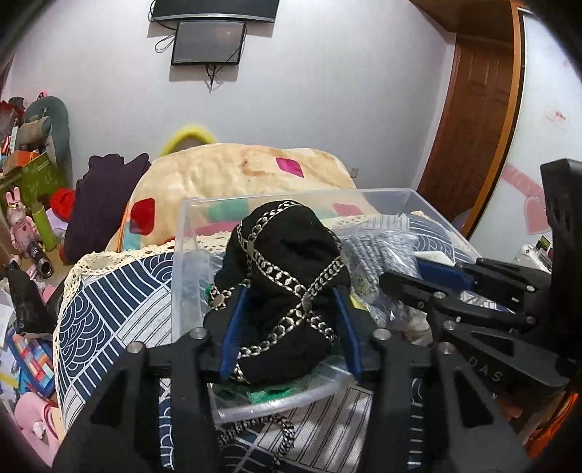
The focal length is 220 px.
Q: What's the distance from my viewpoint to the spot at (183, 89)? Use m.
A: ~1.002 metres
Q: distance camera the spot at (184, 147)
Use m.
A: ~1.209 metres
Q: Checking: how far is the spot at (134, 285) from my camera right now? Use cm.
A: ~18.3 centimetres
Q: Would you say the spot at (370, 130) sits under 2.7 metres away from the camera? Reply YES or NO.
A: YES
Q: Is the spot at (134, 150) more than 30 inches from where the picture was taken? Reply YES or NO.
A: YES
